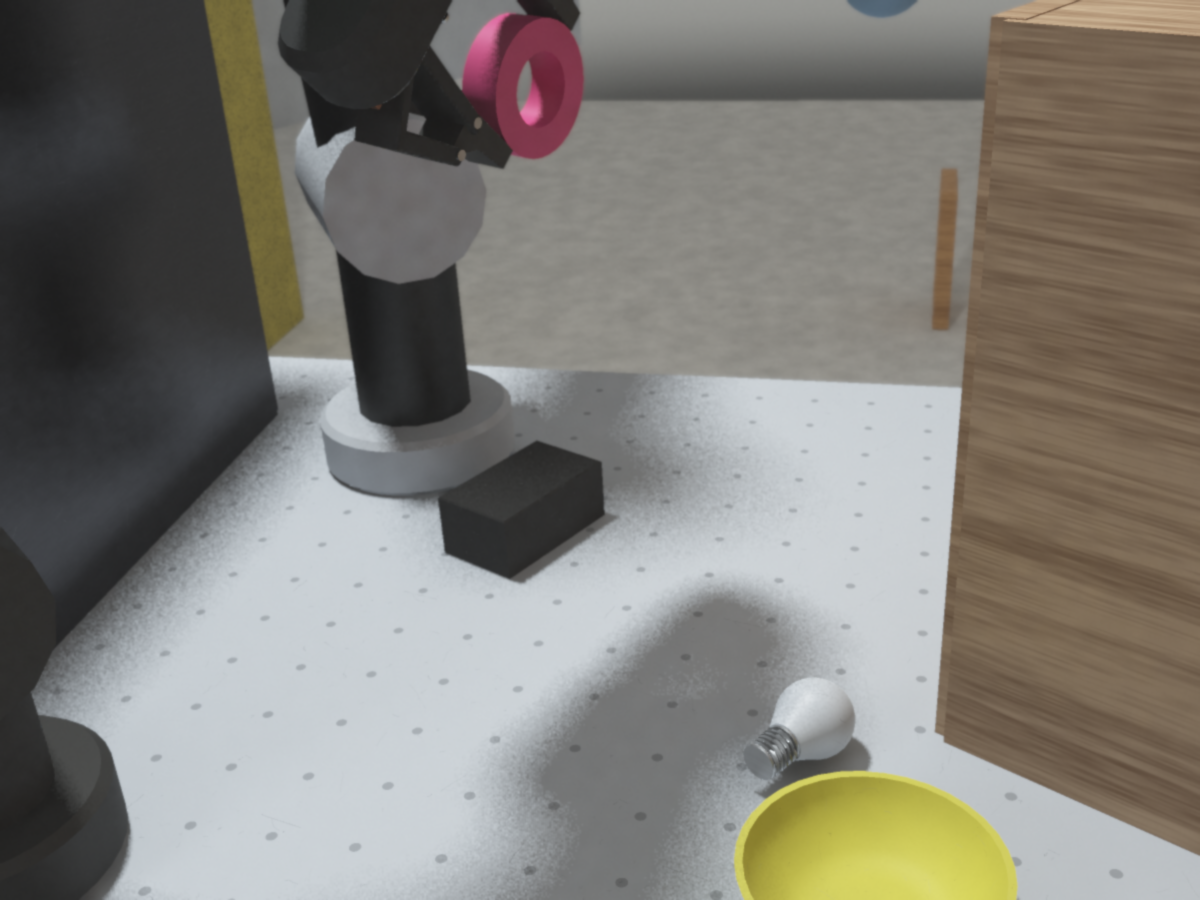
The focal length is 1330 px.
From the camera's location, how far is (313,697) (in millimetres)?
617

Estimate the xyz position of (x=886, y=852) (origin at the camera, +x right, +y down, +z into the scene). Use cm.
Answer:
(10.8, 15.2, 50.2)

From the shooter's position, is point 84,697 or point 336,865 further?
point 84,697

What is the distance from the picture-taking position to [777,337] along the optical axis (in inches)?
113.85

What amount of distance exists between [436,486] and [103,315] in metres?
0.206

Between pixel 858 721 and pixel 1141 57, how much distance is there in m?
0.300

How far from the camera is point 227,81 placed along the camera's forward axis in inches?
107.47

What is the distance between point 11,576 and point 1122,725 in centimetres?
40.6

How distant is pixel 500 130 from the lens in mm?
555

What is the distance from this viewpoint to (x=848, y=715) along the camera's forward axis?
0.548 m

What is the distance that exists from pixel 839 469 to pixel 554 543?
0.183m

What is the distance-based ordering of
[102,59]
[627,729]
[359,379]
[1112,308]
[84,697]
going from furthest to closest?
1. [359,379]
2. [102,59]
3. [84,697]
4. [627,729]
5. [1112,308]

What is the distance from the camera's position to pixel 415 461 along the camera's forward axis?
2.529 ft

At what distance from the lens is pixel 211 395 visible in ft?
2.643

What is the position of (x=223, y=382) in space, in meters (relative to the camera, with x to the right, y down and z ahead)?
(-0.232, -0.042, 0.819)

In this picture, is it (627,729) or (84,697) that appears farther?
(84,697)

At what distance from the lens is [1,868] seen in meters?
0.482

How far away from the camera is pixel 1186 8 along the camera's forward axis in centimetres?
43.3

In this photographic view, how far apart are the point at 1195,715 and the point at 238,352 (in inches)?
23.19

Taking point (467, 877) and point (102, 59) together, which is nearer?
point (467, 877)

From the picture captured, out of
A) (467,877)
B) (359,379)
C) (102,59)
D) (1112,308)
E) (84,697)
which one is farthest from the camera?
(359,379)

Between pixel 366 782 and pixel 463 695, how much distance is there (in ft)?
0.220

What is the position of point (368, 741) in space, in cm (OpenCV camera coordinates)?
(-10.2, 12.9, 58.7)
